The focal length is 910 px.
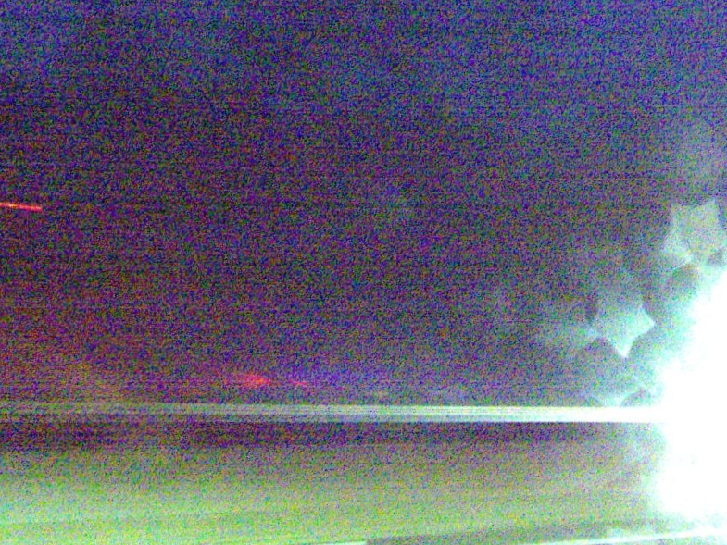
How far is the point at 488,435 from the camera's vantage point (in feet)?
33.4

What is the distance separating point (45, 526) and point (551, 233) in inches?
1390

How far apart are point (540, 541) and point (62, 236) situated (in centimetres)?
3133

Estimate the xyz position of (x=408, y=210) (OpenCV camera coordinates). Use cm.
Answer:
(234, -295, 4636)

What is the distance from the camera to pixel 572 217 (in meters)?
46.9

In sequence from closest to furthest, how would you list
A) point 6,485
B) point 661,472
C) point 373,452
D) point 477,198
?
point 6,485, point 373,452, point 661,472, point 477,198

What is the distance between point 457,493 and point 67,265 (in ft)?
109

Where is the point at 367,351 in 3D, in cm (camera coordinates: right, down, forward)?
(20, 306, 3797)

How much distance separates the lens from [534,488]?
10150 mm

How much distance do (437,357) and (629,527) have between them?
34371mm

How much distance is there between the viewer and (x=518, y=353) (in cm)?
4062

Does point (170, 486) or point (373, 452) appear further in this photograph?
point (373, 452)

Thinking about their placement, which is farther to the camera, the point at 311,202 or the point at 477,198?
the point at 477,198

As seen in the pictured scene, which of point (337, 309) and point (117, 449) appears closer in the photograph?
point (117, 449)

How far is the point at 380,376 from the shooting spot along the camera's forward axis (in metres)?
39.5

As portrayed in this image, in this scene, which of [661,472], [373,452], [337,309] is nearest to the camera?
[373,452]

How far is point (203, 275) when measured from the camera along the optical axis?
4321 cm

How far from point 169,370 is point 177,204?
5.93 meters

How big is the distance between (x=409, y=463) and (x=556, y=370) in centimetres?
3692

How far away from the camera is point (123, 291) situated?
40.3 meters

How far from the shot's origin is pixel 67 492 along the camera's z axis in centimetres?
874

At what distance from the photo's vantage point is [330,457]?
31.1ft

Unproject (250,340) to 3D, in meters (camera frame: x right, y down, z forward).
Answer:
(-4.54, 2.77, 40.05)
